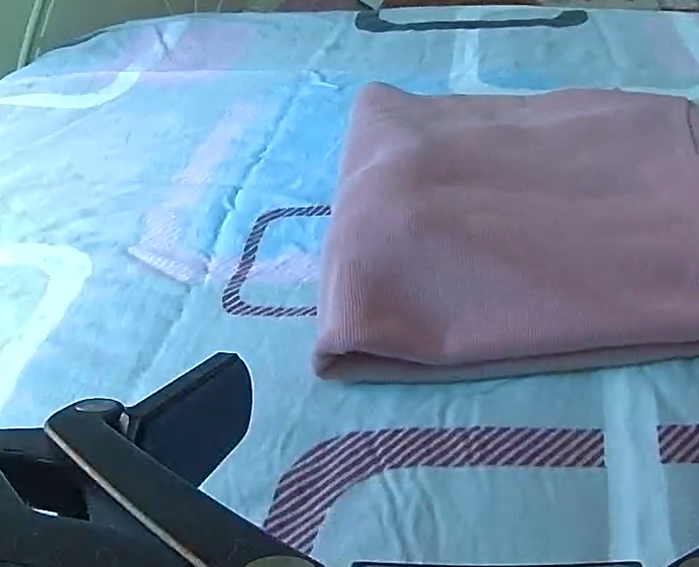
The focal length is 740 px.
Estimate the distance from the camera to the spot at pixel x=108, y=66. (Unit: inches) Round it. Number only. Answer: 30
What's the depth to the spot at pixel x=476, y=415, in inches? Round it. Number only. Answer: 14
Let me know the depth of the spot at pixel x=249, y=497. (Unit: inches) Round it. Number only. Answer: 13
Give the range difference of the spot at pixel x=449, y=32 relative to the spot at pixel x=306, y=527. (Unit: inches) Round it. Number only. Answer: 17
